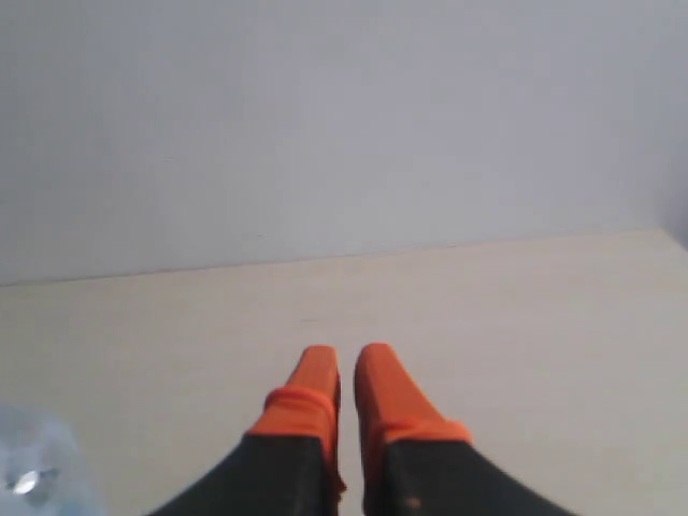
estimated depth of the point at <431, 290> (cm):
65.6
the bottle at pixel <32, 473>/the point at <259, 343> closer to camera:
bottle at pixel <32, 473>
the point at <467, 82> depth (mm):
614
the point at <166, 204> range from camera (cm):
69.1
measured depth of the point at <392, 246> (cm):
73.0
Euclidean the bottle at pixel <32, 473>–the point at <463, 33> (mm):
549
